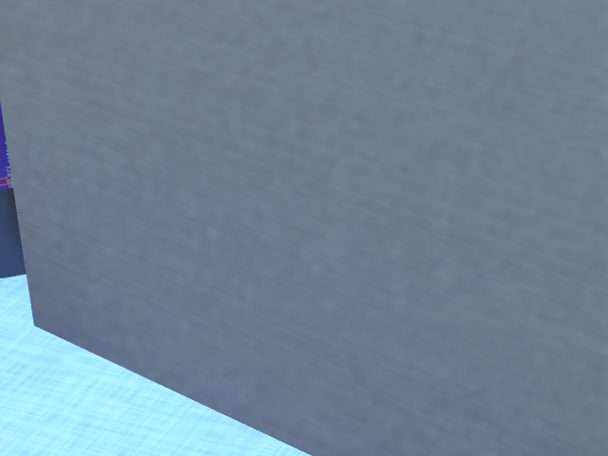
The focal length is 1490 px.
[request] How far into the scene is the spot at pixel <594, 119>, counting from the camera?
A. 76.9cm
B. 36.9cm
[reply] B
[request] I'd like to know the distance between the spot at pixel <594, 119> and the spot at pixel <588, 85>.
[reply] 0.9cm
[request] Tell me the distance from the camera to the spot at pixel <588, 85>.
A. 17.8cm
B. 75.6cm
C. 36.7cm
[reply] C
[request] Say whether the spot at pixel <500, 218> is located less than 53cm from the camera that shot this.
A. No
B. Yes
[reply] B
[request] Estimate the distance from the camera to the spot at pixel <573, 449>.
A. 41.6cm
B. 28.8cm
C. 60.3cm
[reply] A
[request] How far off is the spot at pixel <291, 159> from whoever took this picture?
A. 44.7cm
B. 26.6cm
[reply] A
[request] Is the spot at pixel <212, 267> nearer than 80cm to the camera or not?
A. No
B. Yes
[reply] B
[request] In this picture, how far from the camera is the spot at pixel <335, 424>?
A. 24.7cm
B. 48.1cm
C. 6.5cm
D. 12.7cm
[reply] B
